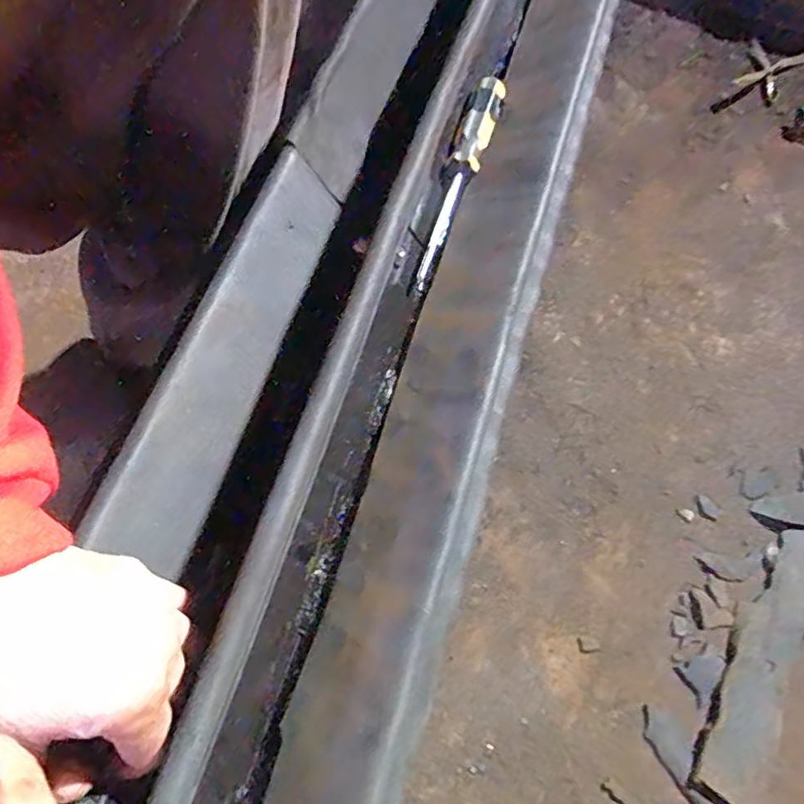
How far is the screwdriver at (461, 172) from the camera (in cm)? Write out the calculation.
Opposite edges: (496, 76), (412, 295)
Real size across the view: about 16.0 cm
Size in the image = sqrt((496 - 412)^2 + (295 - 76)^2) = 235 px
Focal length: about 610 px
Distance from the camera = focal length * real size / size in the image = 610 * 16.0 / 235 = 41.5 cm
